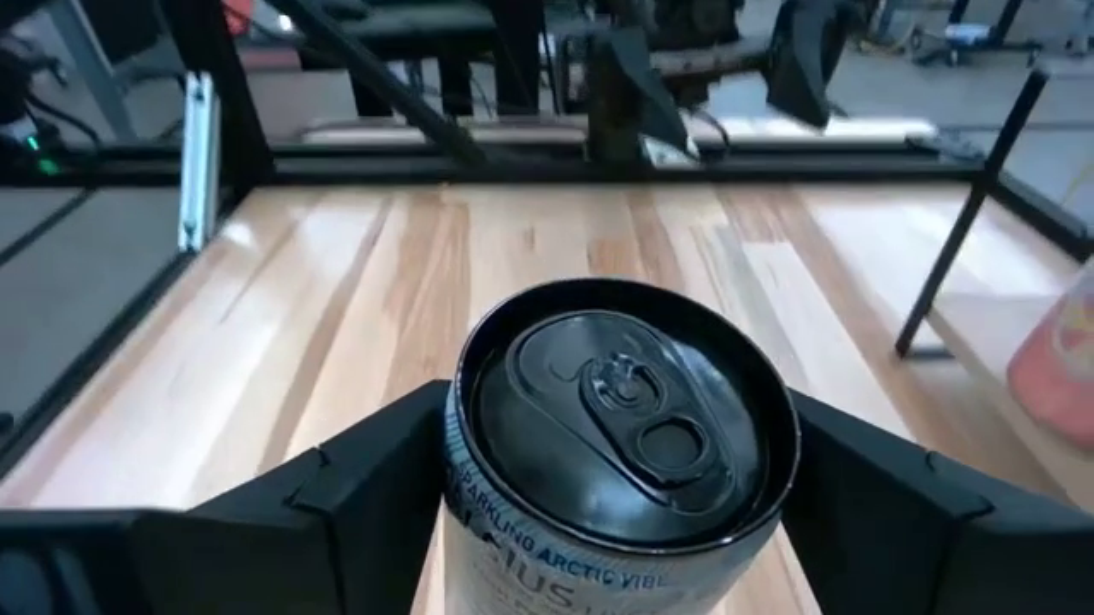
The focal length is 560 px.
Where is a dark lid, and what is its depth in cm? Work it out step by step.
Pixel: (612, 429)
Endpoints: (487, 362), (754, 500)
Apparent size = sqrt((754 - 487)**2 + (500 - 362)**2) = 301 px
Physical size ~ 4.8 cm
Distance from the camera = focal length * physical size / apparent size = 560 * 4.8 / 301 = 8.9 cm
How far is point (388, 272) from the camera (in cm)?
44.2
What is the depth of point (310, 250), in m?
0.466
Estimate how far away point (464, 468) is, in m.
0.082
